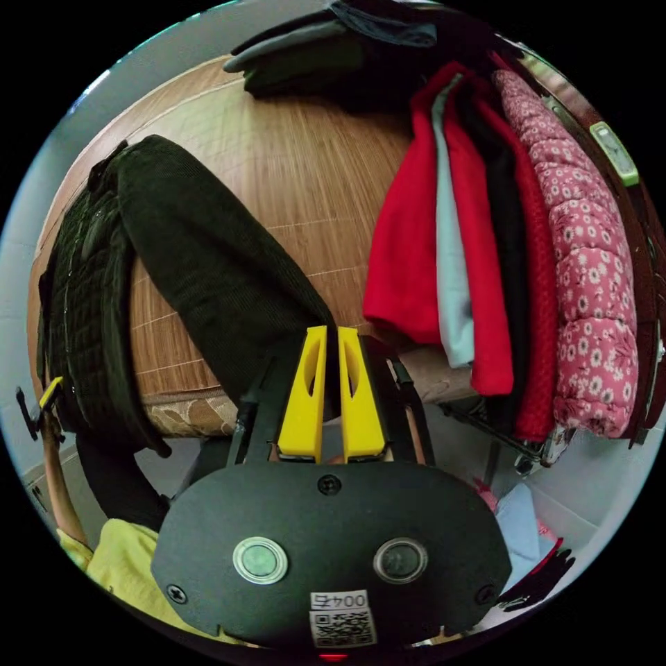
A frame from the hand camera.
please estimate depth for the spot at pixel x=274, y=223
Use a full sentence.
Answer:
In camera coordinates, the spot at pixel x=274, y=223 has a depth of 7.8 in.
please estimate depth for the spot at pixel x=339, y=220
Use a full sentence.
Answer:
In camera coordinates, the spot at pixel x=339, y=220 has a depth of 8.3 in.
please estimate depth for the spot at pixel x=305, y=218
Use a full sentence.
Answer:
In camera coordinates, the spot at pixel x=305, y=218 has a depth of 8.1 in.
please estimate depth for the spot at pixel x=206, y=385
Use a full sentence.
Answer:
In camera coordinates, the spot at pixel x=206, y=385 has a depth of 7.3 in.
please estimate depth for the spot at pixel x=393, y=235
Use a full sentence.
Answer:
In camera coordinates, the spot at pixel x=393, y=235 has a depth of 7.8 in.
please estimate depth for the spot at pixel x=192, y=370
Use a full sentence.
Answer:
In camera coordinates, the spot at pixel x=192, y=370 has a depth of 7.1 in.
